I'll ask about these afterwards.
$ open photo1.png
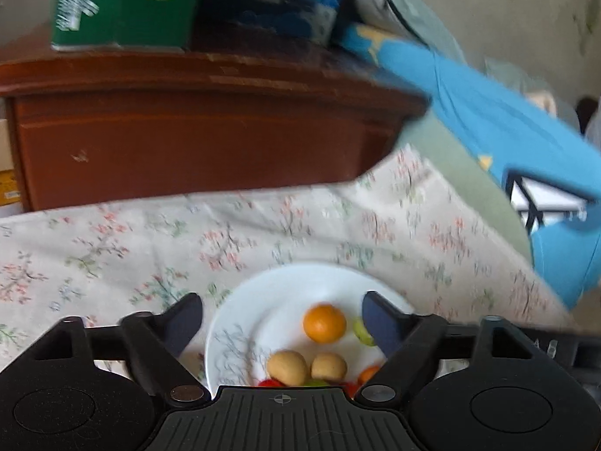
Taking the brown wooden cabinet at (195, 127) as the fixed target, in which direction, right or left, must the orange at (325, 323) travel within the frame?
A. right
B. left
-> B
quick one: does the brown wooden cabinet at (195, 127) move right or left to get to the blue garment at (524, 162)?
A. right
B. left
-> A
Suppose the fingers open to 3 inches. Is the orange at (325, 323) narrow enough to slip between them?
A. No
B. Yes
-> B
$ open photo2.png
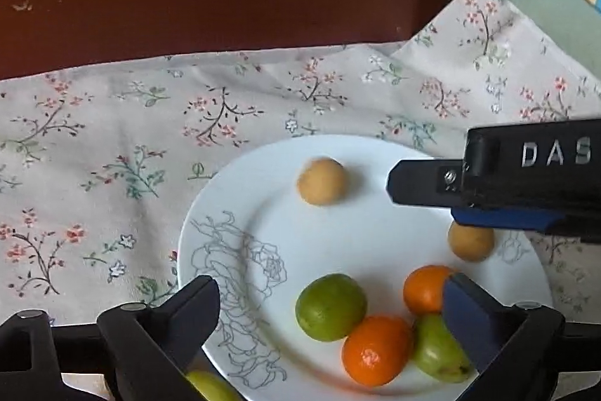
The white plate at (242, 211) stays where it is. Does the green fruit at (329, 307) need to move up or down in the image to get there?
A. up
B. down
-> A
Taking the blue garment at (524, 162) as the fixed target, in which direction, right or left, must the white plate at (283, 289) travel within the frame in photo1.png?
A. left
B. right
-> B
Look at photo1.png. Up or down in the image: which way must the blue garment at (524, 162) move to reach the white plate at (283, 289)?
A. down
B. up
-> A
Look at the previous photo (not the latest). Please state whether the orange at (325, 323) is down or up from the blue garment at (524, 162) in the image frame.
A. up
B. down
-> B
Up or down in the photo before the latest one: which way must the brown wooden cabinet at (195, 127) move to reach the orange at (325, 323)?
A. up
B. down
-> B
